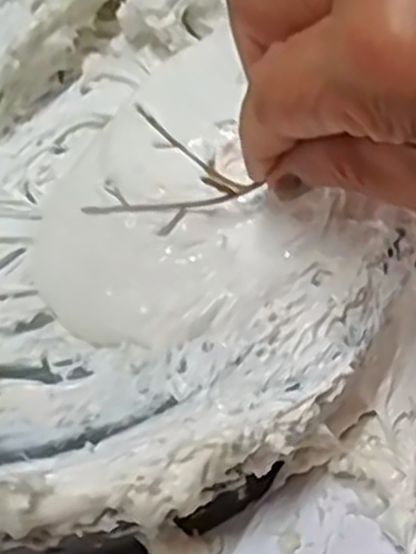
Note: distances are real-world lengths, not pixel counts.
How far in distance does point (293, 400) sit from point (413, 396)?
0.186ft

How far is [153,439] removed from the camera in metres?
0.233

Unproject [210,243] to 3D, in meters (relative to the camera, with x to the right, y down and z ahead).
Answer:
(0.001, -0.010, 0.259)

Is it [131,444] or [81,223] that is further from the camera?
[81,223]

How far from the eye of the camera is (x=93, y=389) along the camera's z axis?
0.245 m

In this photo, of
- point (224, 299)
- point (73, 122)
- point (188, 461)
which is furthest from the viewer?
point (73, 122)

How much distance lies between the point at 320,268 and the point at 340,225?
0.017 m

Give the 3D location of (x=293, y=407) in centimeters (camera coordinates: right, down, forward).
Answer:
(2.5, 3.8, 23.2)

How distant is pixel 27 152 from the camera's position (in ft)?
1.005

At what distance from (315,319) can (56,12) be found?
5.91 inches

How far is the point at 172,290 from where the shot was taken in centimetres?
25.2

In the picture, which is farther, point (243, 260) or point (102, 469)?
point (243, 260)

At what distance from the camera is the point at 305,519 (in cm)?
25.4

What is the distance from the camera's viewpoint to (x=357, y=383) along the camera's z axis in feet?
0.866

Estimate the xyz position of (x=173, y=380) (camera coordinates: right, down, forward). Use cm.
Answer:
(-1.0, 3.1, 24.0)

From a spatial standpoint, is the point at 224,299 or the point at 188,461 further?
the point at 224,299

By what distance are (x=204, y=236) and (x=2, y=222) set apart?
7.6 centimetres

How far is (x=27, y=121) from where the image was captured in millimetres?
318

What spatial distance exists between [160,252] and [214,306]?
0.026 m

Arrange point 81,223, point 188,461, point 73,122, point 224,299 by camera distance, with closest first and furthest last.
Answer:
1. point 188,461
2. point 224,299
3. point 81,223
4. point 73,122

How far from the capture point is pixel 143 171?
0.900 ft

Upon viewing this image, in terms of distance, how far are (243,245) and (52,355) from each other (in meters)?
0.071

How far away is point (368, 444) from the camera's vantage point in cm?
26.3
